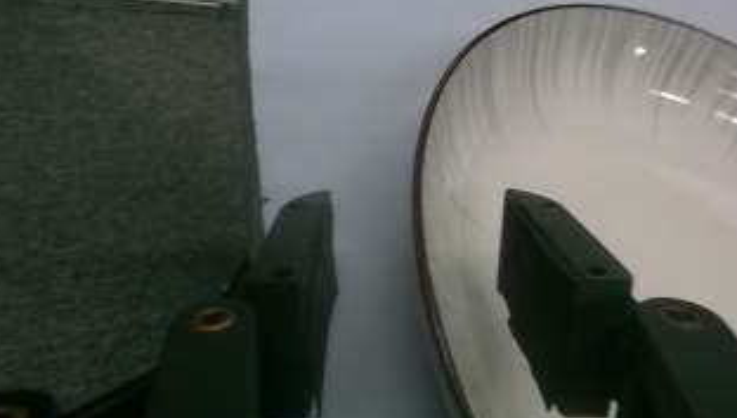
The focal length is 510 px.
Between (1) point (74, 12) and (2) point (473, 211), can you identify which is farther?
(1) point (74, 12)

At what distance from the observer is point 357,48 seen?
0.539 ft

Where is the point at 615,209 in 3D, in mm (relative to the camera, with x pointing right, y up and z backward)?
(72, 0, -149)

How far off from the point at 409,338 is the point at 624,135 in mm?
100

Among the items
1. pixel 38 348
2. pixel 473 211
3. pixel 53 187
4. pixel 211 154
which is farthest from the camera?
pixel 211 154

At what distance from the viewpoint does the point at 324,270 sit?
3.43 inches

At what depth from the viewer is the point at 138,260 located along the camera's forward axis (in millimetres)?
782

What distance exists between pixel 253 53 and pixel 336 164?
1.74 inches

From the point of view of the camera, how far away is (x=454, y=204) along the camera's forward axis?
112mm

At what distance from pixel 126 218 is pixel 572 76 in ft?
2.612

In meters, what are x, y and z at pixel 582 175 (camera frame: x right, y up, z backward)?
(0.064, 0.010, -0.152)

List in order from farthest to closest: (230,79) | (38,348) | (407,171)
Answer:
(230,79)
(38,348)
(407,171)

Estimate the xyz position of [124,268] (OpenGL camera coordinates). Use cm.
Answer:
(-36.7, -8.9, -77.1)

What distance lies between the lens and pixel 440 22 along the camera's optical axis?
182 mm

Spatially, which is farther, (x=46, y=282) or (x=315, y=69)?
(x=46, y=282)

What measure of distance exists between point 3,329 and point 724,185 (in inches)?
32.22

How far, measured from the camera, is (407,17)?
0.179m

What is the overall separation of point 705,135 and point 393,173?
10.8 centimetres

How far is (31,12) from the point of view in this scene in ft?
3.163

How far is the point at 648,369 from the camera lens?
61mm

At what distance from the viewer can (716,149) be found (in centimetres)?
16.7

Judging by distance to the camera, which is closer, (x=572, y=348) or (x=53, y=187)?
(x=572, y=348)

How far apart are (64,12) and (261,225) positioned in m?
1.104
